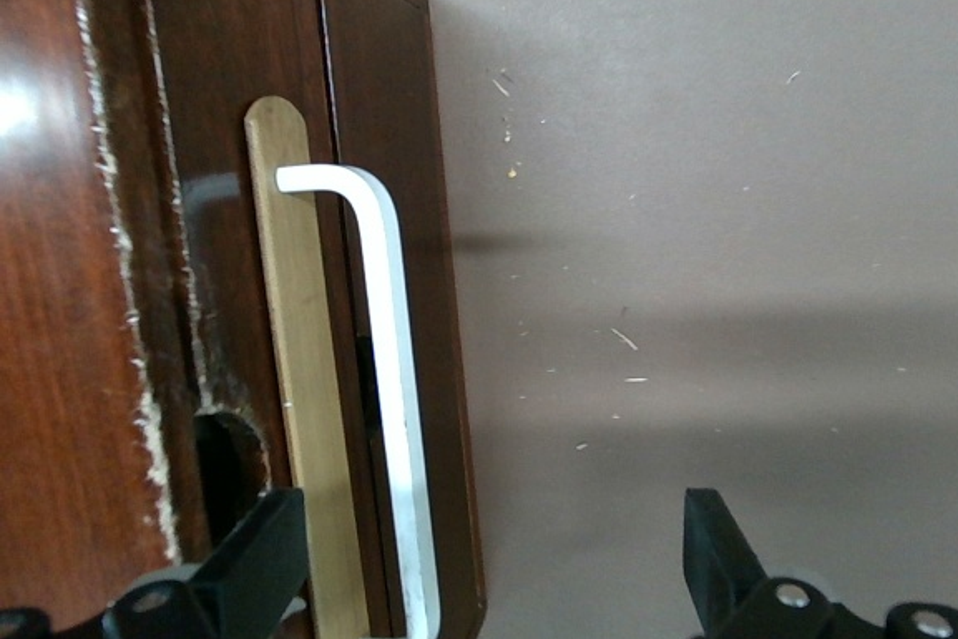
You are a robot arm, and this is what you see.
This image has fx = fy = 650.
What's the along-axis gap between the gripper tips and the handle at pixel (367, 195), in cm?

Roughly 2.5 centimetres ahead of the tips.

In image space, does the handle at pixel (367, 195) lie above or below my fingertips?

The handle at pixel (367, 195) appears above the fingertips in the image.

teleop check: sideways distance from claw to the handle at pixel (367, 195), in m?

0.037 metres left, approximately.

